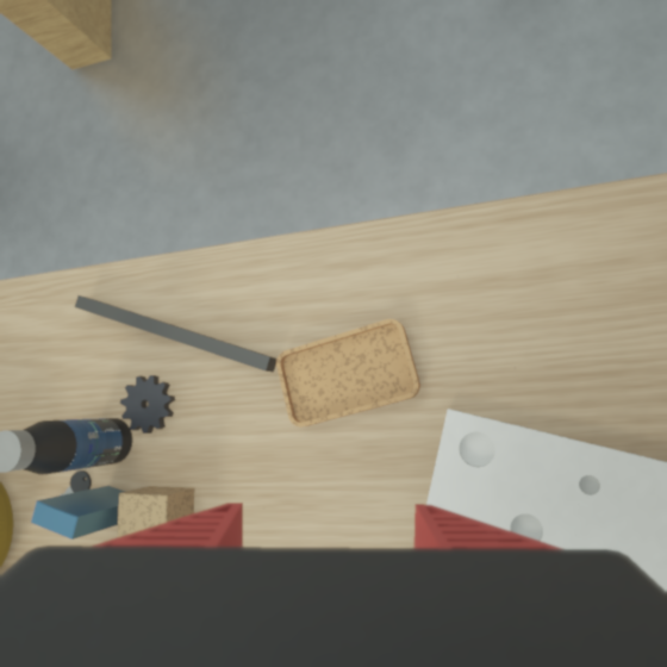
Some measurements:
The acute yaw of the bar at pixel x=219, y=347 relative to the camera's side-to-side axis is 18 degrees.
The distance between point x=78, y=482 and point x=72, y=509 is 93 mm.
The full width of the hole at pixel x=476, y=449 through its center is 26 mm.
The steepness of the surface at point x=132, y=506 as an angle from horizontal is 0 degrees.
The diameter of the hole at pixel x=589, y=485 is 14 mm.
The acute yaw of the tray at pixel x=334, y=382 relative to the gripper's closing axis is 15 degrees.
